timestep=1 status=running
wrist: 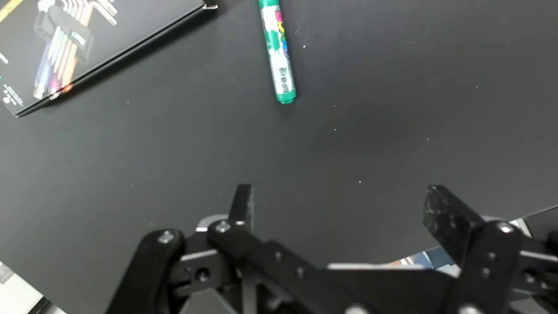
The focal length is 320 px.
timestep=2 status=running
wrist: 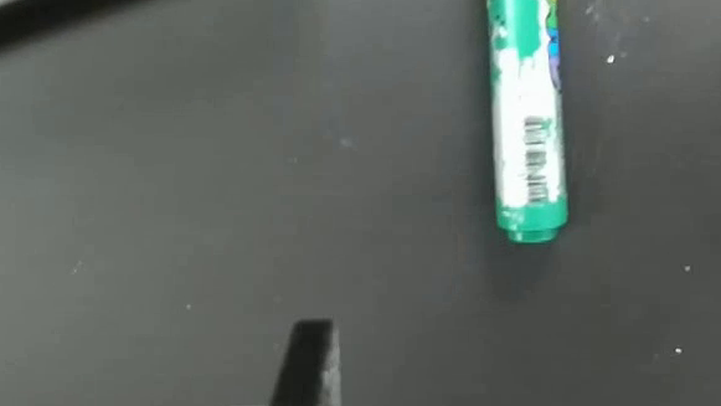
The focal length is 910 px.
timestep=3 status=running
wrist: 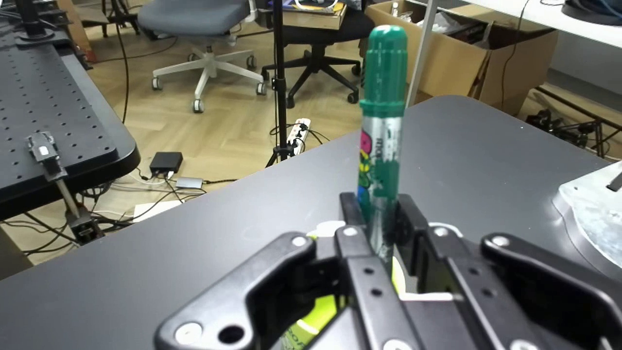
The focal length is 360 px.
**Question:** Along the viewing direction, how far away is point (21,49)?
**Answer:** Approximately 657mm.

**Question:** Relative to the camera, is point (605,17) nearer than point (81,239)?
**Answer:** No

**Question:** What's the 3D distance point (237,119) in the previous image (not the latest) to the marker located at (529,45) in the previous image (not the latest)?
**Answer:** About 87mm apart.

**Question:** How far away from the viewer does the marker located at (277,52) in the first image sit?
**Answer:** 289mm from the camera.

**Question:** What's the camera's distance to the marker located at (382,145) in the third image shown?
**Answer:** 149mm or so.

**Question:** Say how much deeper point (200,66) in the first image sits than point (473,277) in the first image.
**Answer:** 238mm behind.

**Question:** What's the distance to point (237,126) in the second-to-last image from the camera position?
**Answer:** About 268mm from the camera.

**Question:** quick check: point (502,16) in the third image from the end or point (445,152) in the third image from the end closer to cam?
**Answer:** The nearer one is point (502,16) in the third image from the end.

